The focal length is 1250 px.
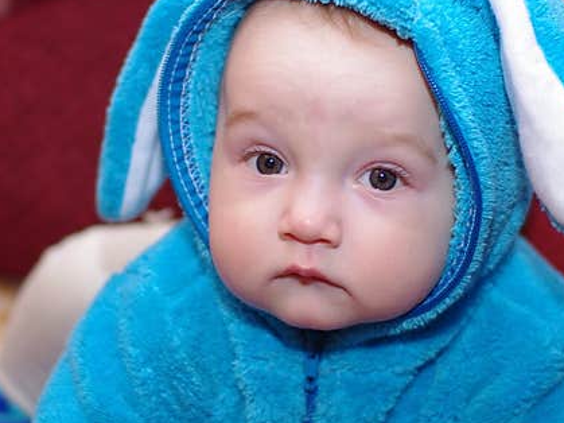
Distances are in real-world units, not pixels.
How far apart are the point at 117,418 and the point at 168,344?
0.06 meters

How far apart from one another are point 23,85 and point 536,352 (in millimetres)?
658

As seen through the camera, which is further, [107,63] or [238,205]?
[107,63]

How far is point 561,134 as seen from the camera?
2.23ft

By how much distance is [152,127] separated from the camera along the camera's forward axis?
840 millimetres

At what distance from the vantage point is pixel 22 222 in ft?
4.21

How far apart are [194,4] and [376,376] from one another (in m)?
0.27

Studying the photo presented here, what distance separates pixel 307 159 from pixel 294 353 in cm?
16

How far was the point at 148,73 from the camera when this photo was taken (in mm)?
833

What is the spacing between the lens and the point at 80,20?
1.29 metres

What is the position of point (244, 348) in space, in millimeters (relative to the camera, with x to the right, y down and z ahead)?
(-25, 90, 827)

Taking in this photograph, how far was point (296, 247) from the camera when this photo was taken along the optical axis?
2.42ft

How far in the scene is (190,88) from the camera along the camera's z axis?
82 cm

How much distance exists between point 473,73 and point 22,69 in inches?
26.6

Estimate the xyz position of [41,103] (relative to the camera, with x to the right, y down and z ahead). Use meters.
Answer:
(-0.24, -0.11, 1.27)

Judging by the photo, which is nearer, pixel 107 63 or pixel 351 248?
pixel 351 248

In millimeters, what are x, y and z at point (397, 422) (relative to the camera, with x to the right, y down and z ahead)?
(80, 145, 859)

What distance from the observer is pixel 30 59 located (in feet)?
4.20

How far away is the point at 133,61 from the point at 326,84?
0.17 m

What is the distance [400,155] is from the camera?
0.73m
